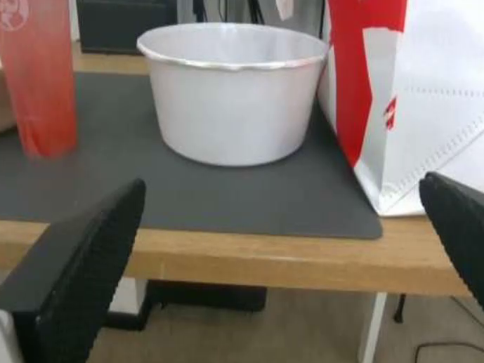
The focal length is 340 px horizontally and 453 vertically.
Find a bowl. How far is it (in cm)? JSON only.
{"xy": [235, 93], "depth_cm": 33.6}
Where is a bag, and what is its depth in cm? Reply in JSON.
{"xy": [478, 52], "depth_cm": 27.4}
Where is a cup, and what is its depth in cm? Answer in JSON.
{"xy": [29, 31], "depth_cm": 33.0}
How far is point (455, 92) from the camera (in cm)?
28.2
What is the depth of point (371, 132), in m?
0.31
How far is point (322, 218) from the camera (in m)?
0.31
